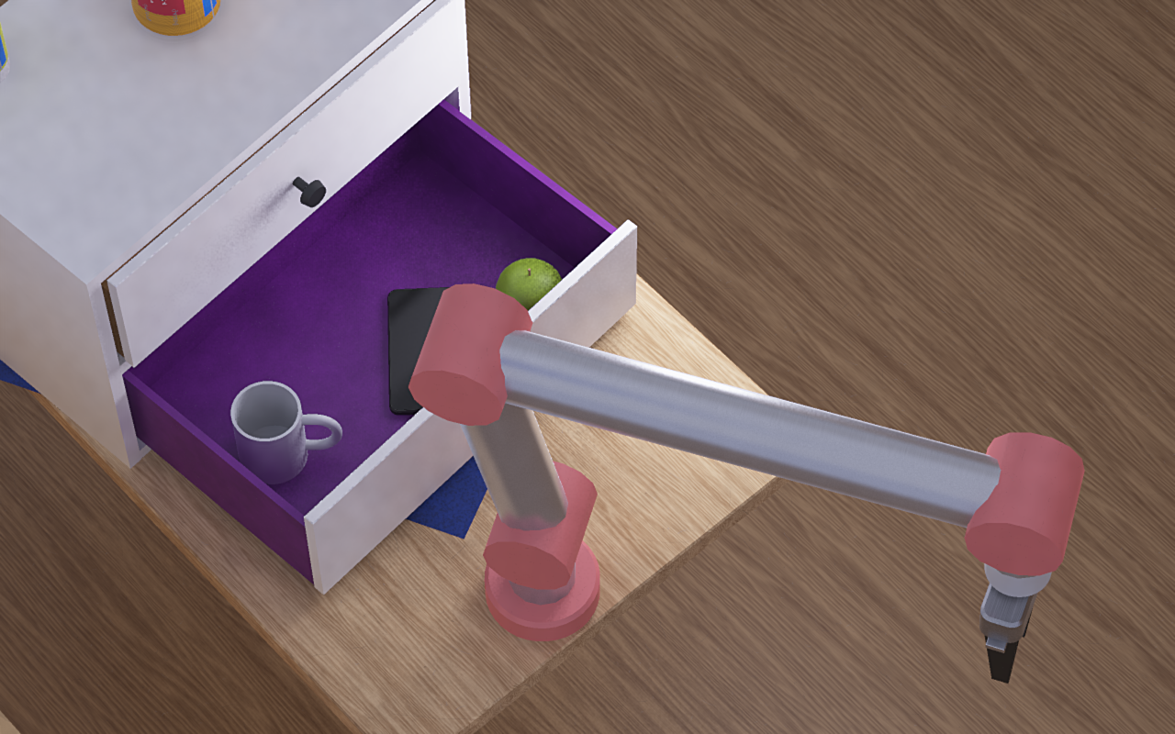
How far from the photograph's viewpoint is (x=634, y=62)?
4326mm

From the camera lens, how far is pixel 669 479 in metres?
3.288

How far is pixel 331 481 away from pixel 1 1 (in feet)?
4.461

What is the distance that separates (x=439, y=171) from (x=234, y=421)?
1.315ft

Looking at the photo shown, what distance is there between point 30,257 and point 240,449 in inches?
11.58

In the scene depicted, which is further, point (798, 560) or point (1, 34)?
point (798, 560)

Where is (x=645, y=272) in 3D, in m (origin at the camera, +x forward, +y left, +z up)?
(4.157, -0.072, 0.116)

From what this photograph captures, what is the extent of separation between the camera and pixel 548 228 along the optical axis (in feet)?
11.088

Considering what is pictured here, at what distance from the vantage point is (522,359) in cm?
285.5

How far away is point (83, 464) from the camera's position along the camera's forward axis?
4017mm

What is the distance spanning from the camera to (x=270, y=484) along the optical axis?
3266mm

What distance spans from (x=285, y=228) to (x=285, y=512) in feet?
0.928

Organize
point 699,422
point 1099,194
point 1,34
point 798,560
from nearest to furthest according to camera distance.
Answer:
point 699,422 → point 1,34 → point 798,560 → point 1099,194

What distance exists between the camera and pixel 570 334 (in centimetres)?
329.1

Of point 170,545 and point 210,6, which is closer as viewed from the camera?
point 210,6

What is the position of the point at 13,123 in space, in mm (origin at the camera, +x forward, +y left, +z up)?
(3112, 529, 224)

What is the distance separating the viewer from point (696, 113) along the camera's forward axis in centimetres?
428.4
